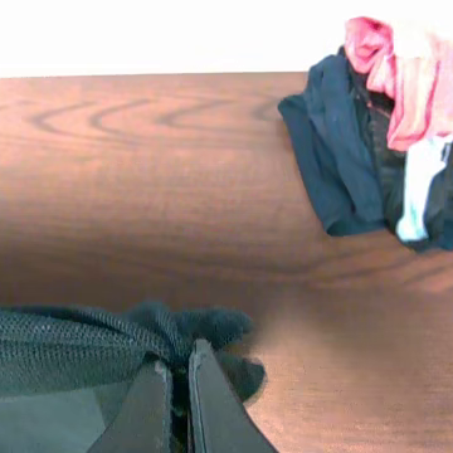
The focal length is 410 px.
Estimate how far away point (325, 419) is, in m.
0.38
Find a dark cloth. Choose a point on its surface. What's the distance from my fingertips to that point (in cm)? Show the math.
Where the fingertips would meet: at (177, 374), depth ≈ 9.5 cm
Dark cloth: at (317, 112), depth ≈ 49.7 cm
Forward = object depth − fingertip depth = 49.7 − 9.5 = 40.2 cm
Right of the fingertips ≈ 17.0 cm
Down from the fingertips ≈ -17.2 cm
Total distance = √(forward² + right² + down²) = √(40.2² + 17.0² + (-17.2)²) = 46.9 cm
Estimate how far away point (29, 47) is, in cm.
61.4
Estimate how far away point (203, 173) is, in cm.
53.5
